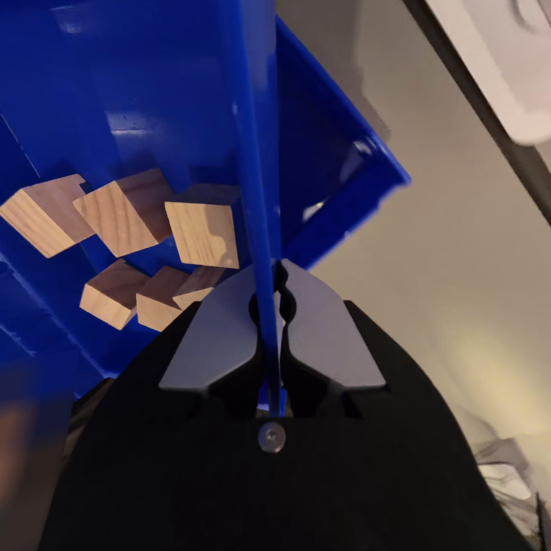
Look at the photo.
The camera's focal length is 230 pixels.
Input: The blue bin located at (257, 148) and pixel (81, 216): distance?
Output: 6.3 inches.
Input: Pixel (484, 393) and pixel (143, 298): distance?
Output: 24.6 inches.
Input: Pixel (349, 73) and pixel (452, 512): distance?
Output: 12.9 inches.
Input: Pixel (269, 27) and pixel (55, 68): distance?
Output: 5.4 inches.
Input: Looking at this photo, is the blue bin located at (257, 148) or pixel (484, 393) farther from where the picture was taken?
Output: Pixel (484, 393).
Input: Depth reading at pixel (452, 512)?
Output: 1.6 inches.
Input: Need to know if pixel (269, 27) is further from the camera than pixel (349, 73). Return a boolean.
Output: False
